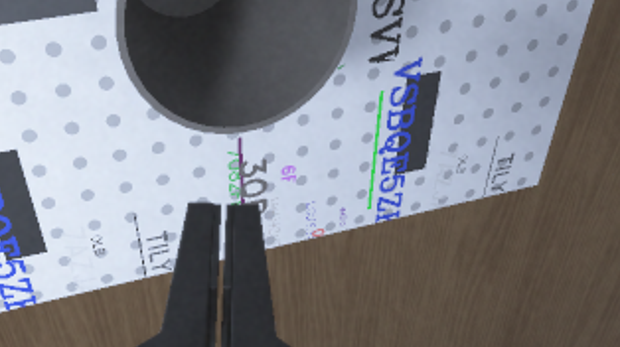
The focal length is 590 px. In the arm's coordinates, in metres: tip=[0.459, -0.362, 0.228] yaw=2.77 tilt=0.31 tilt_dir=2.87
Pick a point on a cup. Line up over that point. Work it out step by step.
Cup: pixel (232, 2)
Spot straight below the gripper: (133, 40)
Gap right in the image ≈ 0.059 m
Gap up in the image ≈ -0.005 m (measured parallel to the ground, though from here the point appears above the landing spot)
Image right, in the arm's axes = (cos(yaw), sin(yaw)) = (cos(2.77), sin(2.77)) = (-0.932, 0.363)
Image up, in the arm's axes = (-sin(yaw), cos(yaw)) = (-0.363, -0.932)
Move = gap right · image right + gap up · image up = 0.059 · (-0.932, 0.363) + (-0.005) · (-0.363, -0.932) = (-0.053, 0.026) m
Goal = tip + move = (0.459, -0.362) + (-0.053, 0.026) = (0.406, -0.336) m
Length of the move = √((-0.053)² + 0.026²) = 0.059 m
Lined up to begin with (within 0.02 m)? 0.059 ≥ 0.02, so no
